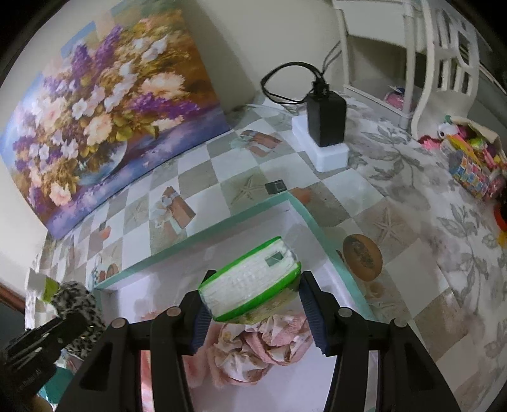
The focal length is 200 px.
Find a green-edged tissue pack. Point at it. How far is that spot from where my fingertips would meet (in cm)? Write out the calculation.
Where the fingertips would meet: at (258, 277), depth ~ 12.9 cm
Green-edged tissue pack: at (250, 285), depth ~ 8.5 cm
Ahead = object depth - fingertip depth = 8.5 - 12.9 = -4.4 cm
Right of the fingertips ~ -0.4 cm
Down from the fingertips ~ -0.8 cm
Distance = sqrt(ahead**2 + right**2 + down**2) = sqrt((-4.4)**2 + (-0.4)**2 + (-0.8)**2) = 4.5 cm
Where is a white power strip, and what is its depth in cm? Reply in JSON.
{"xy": [319, 149], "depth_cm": 23.6}
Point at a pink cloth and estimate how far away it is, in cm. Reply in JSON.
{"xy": [253, 352], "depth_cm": 13.2}
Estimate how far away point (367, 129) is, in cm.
28.7
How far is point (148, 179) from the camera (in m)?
0.34
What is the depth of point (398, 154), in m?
0.24
